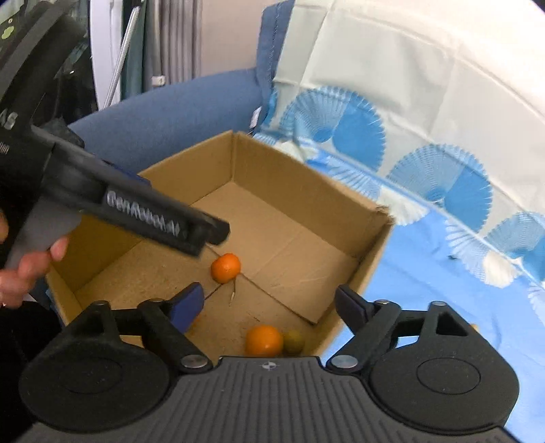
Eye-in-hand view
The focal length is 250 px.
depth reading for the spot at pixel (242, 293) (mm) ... 316
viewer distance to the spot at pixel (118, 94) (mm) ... 731
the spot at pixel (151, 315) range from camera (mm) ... 80
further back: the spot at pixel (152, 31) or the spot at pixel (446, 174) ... spot at pixel (152, 31)
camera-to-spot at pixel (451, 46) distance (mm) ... 328
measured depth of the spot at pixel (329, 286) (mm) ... 336
